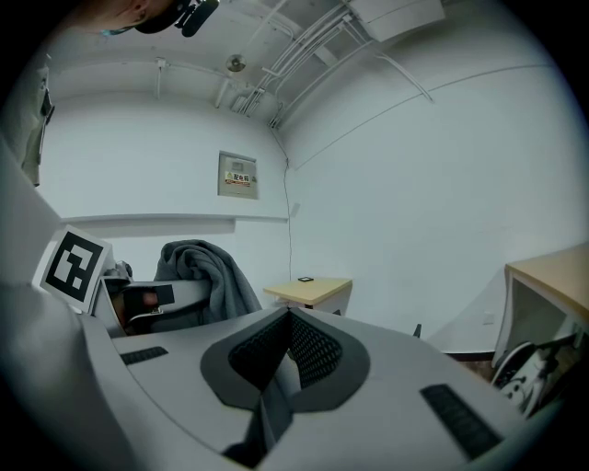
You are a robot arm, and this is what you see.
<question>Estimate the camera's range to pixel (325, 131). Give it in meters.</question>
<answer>1.263 m</answer>
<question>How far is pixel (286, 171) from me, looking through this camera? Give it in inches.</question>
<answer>65.5 in</answer>
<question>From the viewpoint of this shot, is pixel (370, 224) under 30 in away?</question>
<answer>no</answer>
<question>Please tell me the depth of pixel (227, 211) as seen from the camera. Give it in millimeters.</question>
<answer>1175 mm</answer>
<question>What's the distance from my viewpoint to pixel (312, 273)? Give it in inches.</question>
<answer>58.2 in</answer>
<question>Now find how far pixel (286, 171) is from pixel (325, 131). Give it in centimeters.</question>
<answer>66.2 cm</answer>
